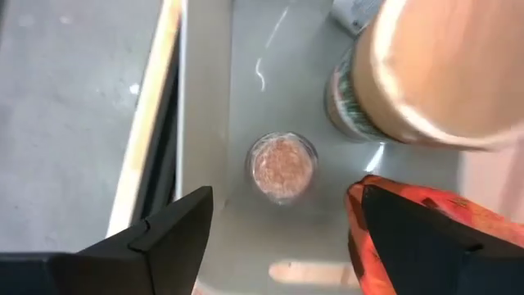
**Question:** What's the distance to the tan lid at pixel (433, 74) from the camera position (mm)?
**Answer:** Around 74 millimeters

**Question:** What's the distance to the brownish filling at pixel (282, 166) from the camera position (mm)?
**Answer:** Around 188 millimeters

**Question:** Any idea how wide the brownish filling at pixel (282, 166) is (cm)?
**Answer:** Around 4.2 centimeters

